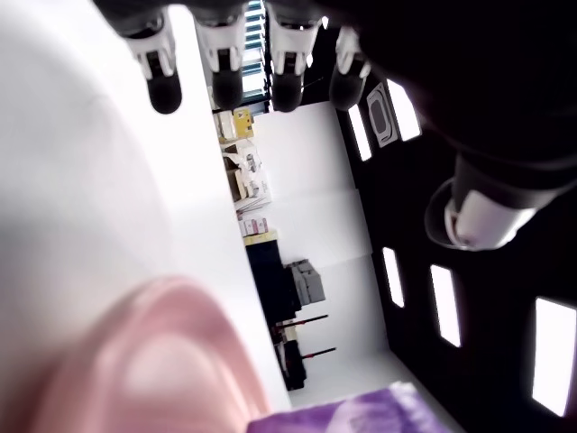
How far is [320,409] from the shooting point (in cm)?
10.9

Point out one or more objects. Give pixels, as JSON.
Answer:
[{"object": "purple pack", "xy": [360, 415]}, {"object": "pink plate", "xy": [154, 362]}]

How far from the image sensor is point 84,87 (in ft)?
0.321

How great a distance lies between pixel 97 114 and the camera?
10.5cm
